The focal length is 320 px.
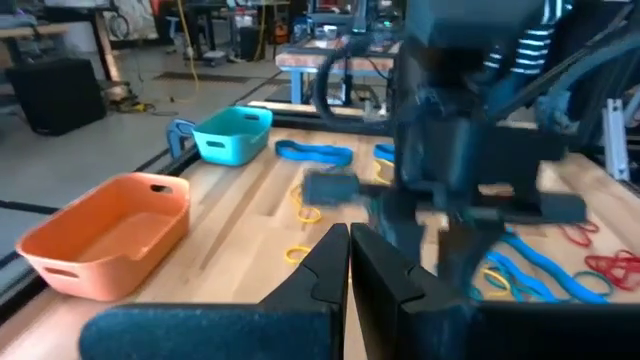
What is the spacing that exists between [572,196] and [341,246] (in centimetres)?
18.7

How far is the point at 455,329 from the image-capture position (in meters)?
0.041

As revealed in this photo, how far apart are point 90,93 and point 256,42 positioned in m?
3.083

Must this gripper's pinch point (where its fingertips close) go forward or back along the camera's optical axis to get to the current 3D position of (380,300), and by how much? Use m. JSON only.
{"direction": "back", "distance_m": 0.039}

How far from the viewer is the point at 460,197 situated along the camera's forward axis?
0.581 feet

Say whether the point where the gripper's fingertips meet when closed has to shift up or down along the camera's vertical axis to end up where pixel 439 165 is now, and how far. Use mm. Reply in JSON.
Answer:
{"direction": "up", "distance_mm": 29}

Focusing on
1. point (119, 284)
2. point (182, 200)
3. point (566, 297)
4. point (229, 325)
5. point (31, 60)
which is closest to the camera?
point (229, 325)

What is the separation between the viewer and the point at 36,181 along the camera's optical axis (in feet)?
7.090

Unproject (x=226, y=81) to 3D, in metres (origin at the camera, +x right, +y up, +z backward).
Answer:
(-1.375, 1.455, -4.646)

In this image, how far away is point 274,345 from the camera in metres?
0.036

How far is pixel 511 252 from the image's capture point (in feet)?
1.250

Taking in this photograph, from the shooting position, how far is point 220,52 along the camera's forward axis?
17.699 ft

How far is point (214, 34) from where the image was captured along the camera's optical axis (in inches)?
211.37

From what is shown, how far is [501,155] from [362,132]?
1.824ft

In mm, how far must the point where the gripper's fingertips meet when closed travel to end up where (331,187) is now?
85

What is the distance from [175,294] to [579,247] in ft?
1.528

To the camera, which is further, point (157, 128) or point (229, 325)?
point (157, 128)

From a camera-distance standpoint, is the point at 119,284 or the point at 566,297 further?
the point at 566,297

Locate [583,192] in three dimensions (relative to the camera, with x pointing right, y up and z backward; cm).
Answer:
(41.3, -1.6, -50.7)

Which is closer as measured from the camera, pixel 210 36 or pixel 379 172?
pixel 379 172

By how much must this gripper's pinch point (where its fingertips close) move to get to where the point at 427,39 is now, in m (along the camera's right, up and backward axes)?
(0.044, 0.092, -0.055)

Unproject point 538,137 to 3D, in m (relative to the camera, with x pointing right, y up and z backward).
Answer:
(0.103, 0.022, -0.153)

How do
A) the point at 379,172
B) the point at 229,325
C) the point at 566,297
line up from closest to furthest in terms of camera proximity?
the point at 229,325 < the point at 566,297 < the point at 379,172

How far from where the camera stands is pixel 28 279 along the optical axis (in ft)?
1.005

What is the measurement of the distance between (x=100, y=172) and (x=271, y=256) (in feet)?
8.016

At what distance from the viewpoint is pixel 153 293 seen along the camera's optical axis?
1.041ft

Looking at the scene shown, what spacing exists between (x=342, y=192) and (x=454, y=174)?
6.3 cm
